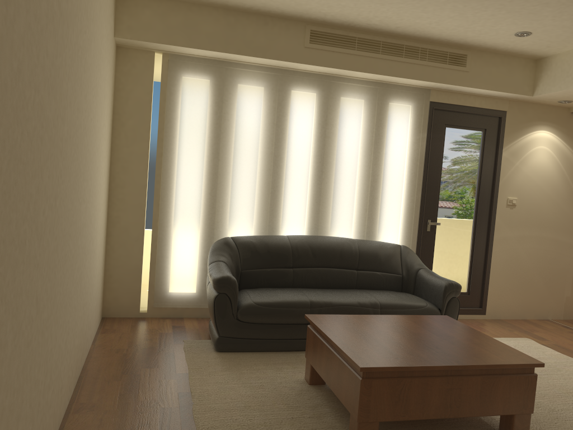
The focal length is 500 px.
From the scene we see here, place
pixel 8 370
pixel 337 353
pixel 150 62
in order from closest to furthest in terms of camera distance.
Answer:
1. pixel 8 370
2. pixel 337 353
3. pixel 150 62

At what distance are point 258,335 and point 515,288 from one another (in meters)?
3.53

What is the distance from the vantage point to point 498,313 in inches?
235

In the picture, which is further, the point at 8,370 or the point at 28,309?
the point at 28,309

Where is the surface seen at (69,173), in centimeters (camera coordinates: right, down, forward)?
(-113, -22, 259)

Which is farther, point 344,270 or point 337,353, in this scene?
point 344,270

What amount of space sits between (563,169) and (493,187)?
996 millimetres

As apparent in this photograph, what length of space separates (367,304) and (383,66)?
241 cm

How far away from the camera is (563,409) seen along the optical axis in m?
3.49

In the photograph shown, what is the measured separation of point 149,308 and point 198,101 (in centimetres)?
211

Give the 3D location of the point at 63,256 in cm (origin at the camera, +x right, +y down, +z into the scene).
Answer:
(-115, 21, 255)

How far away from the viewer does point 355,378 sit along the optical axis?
2.77 m

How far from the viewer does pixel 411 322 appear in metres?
3.66

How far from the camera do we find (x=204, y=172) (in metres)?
4.95

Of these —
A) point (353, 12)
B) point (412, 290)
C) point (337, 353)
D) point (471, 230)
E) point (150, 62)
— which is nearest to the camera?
point (337, 353)

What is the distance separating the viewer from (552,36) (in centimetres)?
468

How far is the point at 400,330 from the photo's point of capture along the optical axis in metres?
3.44

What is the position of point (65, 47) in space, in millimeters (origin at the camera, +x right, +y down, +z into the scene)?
(-1018, -773, 2288)

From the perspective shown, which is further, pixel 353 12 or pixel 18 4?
pixel 353 12

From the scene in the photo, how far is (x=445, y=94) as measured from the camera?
555 cm

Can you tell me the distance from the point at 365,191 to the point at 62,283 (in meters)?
3.53

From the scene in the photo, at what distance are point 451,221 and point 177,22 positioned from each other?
3666 mm

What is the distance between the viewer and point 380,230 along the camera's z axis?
5.48 m
